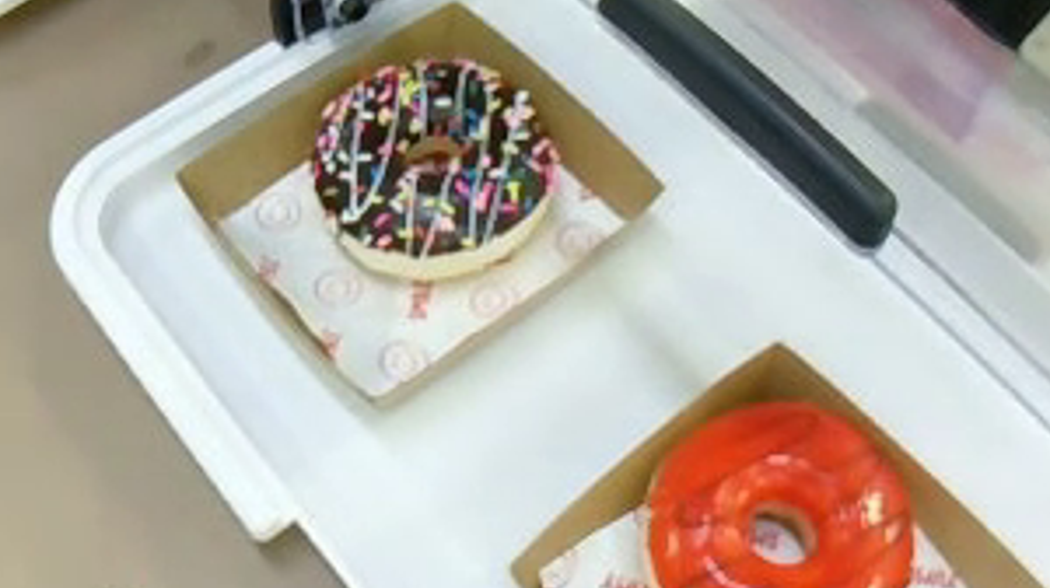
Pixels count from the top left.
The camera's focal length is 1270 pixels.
**Question:** With pixel rows counted downward from the top edge, which has the smaller row number, the red glazed donut at (799,467) or the sprinkled donut at (432,155)?
A) the red glazed donut
B) the sprinkled donut
**Answer:** B

**Question:** If the robot clears objects from left to right in the image, which does it pick first, the red glazed donut at (799,467) or the sprinkled donut at (432,155)?
A) the red glazed donut
B) the sprinkled donut
**Answer:** B

**Question:** Was the camera aimed too far right to have the red glazed donut at (799,467) centred?
A) no
B) yes
**Answer:** A

